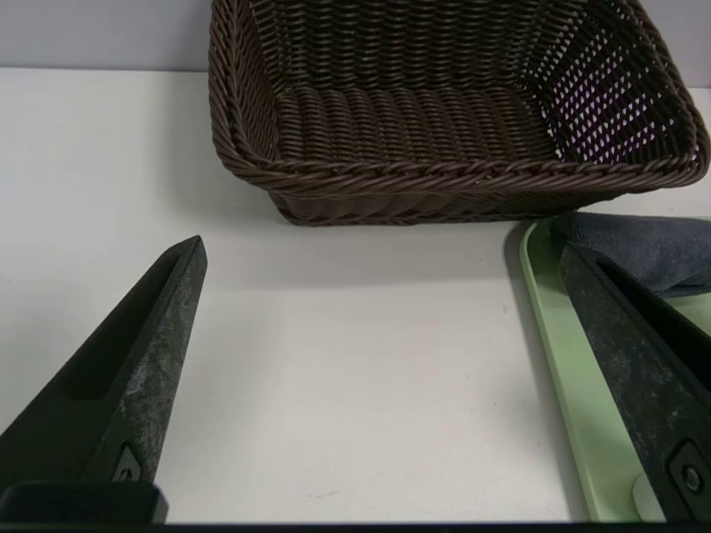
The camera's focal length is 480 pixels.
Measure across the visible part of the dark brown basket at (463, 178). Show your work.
Physical size ≈ 29.9 cm
Edge pixels: (210, 112), (699, 112)
Apparent size = 699 − 210 = 489 px
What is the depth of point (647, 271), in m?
0.310
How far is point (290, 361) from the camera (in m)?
0.300
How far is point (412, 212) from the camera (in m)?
0.338
